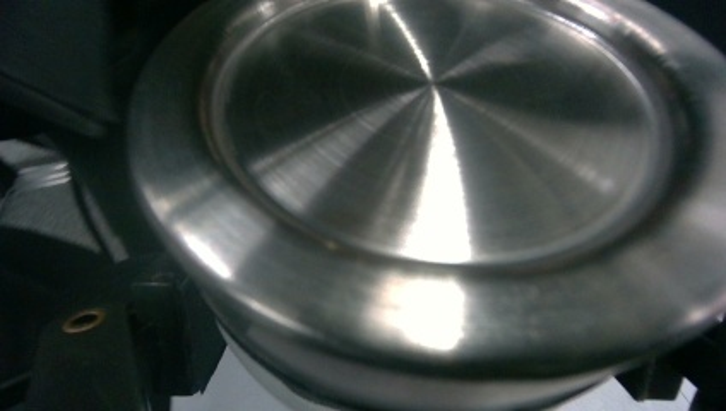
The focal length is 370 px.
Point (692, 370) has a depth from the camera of 71 mm.
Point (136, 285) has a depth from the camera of 70 mm.
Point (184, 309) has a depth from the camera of 73 mm.
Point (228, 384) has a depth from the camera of 159 mm.
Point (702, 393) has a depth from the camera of 69 mm.
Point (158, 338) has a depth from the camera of 74 mm.
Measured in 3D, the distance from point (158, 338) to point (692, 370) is 104 mm.
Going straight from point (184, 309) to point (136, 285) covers 10 mm.
